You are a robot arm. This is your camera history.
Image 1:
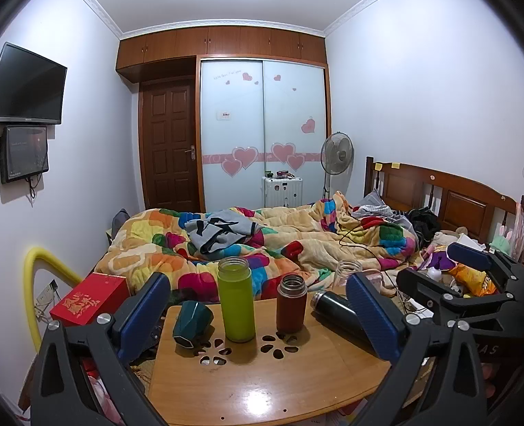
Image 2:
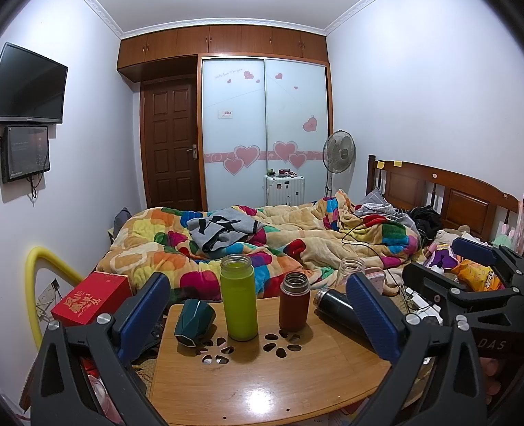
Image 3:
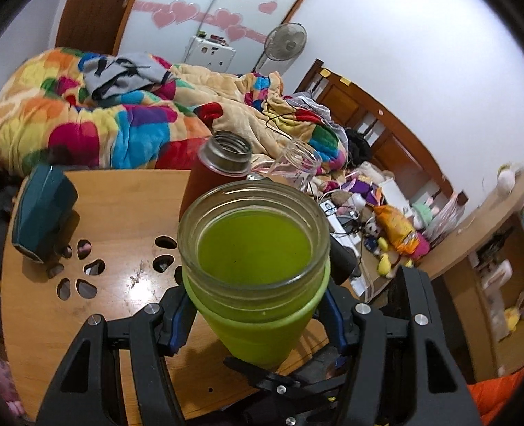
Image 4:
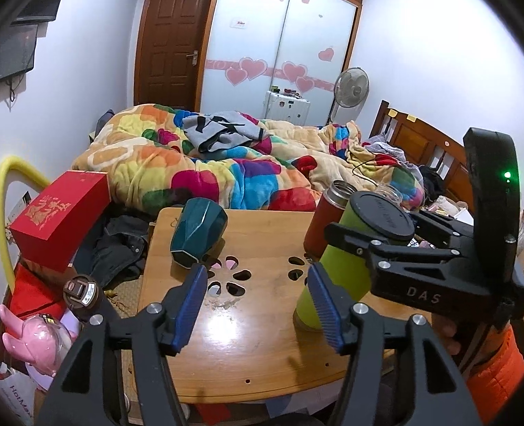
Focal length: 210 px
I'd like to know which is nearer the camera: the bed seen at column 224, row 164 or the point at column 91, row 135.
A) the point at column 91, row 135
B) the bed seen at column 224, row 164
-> B)
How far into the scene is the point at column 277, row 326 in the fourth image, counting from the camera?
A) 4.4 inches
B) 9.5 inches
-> B)
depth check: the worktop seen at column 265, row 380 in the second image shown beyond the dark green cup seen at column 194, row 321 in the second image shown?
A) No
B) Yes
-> A)
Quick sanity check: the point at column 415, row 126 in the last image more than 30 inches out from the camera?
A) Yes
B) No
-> A)
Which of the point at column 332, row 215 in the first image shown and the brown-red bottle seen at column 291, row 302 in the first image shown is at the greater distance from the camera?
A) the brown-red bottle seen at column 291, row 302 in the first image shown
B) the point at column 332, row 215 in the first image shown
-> B)
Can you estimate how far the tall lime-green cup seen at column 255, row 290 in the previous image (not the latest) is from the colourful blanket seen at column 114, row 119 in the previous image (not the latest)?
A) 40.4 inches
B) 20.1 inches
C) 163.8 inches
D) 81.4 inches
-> B)
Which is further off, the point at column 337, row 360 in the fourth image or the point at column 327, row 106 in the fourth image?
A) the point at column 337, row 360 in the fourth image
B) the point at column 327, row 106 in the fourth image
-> B)
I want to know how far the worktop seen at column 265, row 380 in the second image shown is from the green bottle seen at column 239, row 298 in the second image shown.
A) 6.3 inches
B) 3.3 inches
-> A)
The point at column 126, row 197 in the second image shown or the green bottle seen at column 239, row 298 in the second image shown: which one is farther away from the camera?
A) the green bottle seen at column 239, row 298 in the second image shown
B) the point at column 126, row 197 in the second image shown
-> B)
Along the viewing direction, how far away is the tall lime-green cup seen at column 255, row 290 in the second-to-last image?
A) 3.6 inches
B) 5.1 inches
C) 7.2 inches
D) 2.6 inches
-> D)
